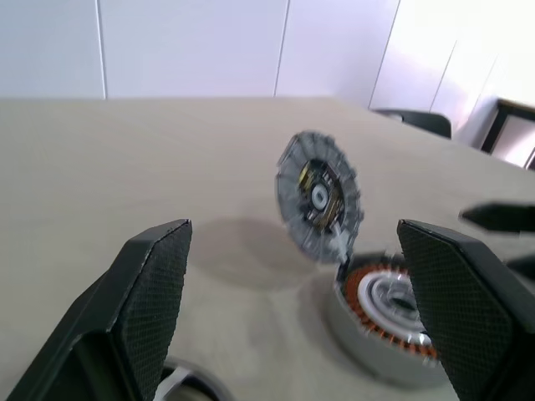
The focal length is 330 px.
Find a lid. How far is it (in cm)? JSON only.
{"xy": [318, 195], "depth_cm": 22.9}
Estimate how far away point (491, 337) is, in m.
0.06
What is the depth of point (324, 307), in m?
0.22
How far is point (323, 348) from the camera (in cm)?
19.1
